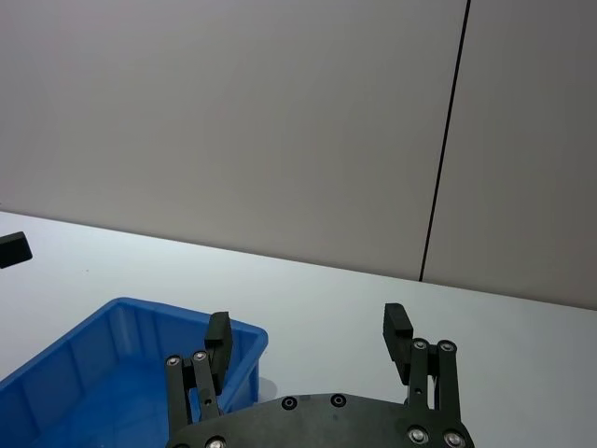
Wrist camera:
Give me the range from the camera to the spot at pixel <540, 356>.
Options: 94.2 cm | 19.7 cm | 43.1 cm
43.1 cm
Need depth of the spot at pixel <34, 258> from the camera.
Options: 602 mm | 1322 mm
602 mm
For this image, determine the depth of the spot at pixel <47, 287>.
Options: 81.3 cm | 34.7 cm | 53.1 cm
53.1 cm
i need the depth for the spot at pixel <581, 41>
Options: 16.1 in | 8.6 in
16.1 in
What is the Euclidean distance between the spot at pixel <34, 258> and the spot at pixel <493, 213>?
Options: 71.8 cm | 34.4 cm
71.8 cm
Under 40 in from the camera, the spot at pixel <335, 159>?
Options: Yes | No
Yes
